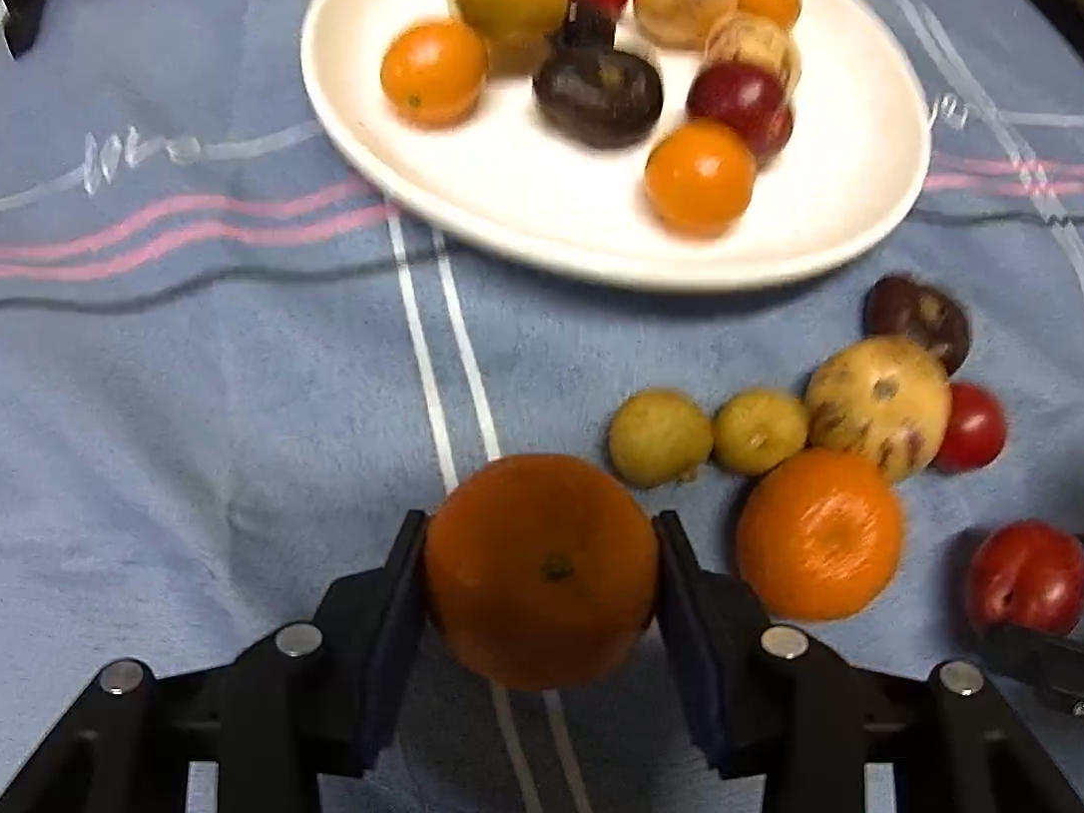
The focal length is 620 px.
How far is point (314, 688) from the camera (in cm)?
7.0
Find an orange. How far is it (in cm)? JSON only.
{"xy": [541, 552], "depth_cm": 9.5}
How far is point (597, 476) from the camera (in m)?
0.109
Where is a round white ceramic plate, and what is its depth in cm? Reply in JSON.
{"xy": [502, 183], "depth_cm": 20.0}
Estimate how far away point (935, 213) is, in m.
0.217
